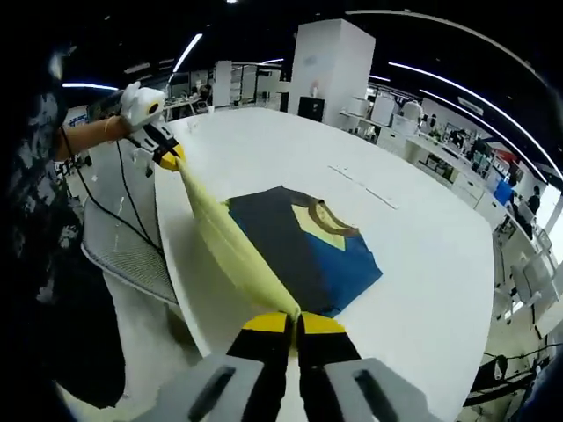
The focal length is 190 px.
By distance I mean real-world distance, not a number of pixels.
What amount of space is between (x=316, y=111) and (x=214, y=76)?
4.313 metres

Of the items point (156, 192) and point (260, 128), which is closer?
point (156, 192)

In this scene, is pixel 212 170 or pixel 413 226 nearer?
pixel 413 226

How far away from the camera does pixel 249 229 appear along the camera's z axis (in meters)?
0.349

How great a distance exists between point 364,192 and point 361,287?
342 millimetres

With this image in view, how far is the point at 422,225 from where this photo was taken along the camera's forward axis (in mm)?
452

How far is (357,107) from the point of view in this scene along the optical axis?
2066 millimetres

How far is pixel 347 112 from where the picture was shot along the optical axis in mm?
2248

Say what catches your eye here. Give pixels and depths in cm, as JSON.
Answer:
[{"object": "shirt", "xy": [303, 251], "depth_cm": 32.8}]

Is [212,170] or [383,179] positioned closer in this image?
[212,170]

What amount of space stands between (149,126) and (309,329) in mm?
390

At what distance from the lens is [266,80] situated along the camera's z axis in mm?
4584

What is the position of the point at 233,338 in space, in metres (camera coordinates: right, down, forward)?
(-0.077, 0.152, 0.209)

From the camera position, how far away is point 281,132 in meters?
0.923

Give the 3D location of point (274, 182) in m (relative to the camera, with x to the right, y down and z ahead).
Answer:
(-0.044, -0.122, 0.505)

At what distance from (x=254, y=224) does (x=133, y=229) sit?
0.844 ft

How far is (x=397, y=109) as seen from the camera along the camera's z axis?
5.859 ft

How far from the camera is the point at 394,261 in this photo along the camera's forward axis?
1.119 feet
